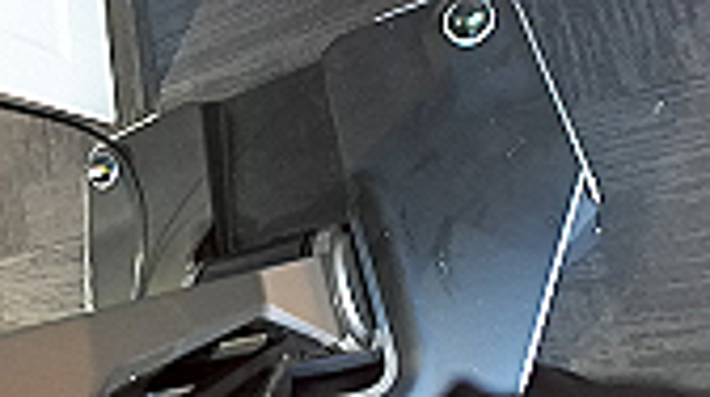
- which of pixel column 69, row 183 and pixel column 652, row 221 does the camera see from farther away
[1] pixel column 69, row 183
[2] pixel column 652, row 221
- 1
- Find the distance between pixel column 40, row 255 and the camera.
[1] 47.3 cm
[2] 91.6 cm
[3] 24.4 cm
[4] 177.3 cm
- 2
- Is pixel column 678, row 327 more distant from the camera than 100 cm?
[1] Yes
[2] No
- 2
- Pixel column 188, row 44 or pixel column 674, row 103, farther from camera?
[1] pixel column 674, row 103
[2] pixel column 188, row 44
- 2
